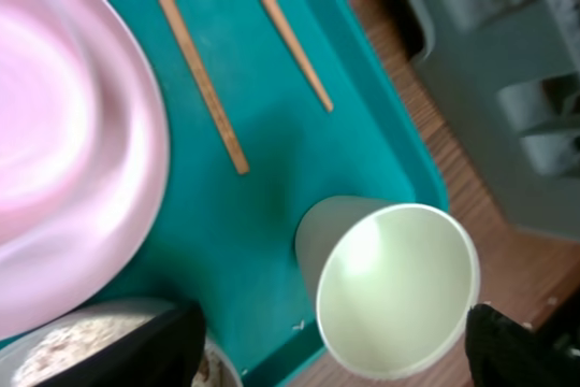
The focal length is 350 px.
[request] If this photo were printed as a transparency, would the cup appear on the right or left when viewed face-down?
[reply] left
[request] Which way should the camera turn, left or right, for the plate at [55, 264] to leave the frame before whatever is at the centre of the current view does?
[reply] right
